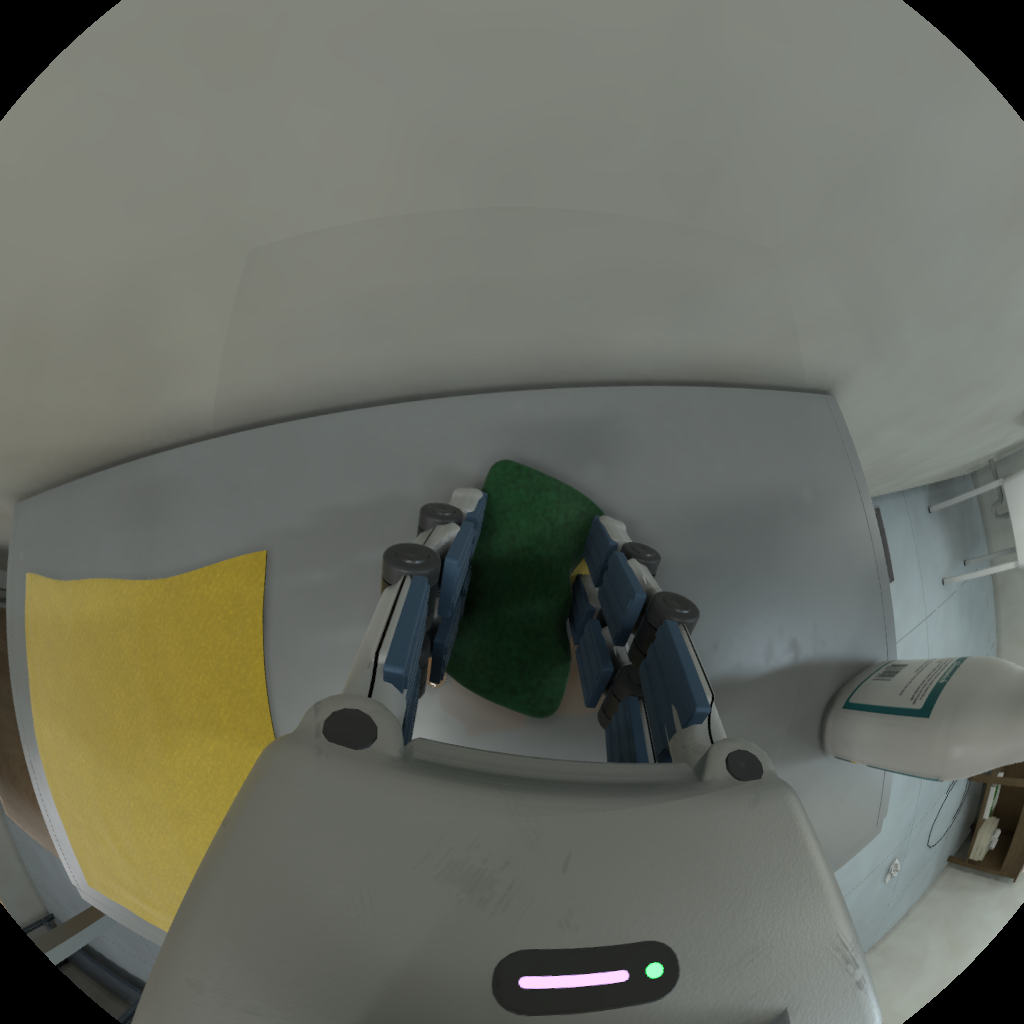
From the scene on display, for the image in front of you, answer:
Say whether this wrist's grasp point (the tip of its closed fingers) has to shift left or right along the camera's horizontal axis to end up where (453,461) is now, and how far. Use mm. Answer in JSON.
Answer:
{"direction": "left", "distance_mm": 37}

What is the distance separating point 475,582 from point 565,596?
1.46 inches

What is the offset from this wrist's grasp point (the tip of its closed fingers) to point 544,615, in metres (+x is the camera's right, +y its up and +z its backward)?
(0.006, -0.016, -0.004)

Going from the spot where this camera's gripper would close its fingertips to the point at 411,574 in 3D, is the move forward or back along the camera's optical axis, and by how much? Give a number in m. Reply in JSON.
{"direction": "back", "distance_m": 0.058}

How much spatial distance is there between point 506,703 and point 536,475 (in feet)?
0.314

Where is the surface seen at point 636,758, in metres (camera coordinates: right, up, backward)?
(0.031, -0.060, -0.078)

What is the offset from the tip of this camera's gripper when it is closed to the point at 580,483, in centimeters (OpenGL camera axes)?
(2.9, 4.0, -5.5)

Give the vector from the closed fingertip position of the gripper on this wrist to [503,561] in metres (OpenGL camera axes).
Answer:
(-0.010, 0.005, -0.009)

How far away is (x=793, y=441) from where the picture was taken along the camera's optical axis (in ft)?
0.745

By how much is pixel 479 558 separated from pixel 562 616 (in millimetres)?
41

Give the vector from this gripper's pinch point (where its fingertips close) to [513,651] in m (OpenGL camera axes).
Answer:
(-0.006, -0.030, 0.001)

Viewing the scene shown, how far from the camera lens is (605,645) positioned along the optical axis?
4.79 inches

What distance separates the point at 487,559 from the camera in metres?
0.156

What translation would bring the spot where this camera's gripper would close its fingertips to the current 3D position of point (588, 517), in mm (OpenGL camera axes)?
(26, 23, -16)

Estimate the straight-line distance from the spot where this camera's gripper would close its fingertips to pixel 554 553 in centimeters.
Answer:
1.8

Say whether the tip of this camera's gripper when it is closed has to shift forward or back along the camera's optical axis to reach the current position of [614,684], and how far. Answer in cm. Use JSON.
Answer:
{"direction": "back", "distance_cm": 3.9}

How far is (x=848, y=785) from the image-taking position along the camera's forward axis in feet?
0.529

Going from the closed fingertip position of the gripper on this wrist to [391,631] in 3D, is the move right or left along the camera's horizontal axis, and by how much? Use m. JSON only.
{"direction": "left", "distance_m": 0.029}

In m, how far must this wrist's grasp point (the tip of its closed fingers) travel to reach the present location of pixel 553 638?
0.027

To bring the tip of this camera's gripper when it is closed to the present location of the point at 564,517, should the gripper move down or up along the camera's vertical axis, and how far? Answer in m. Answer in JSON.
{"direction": "up", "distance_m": 0.023}
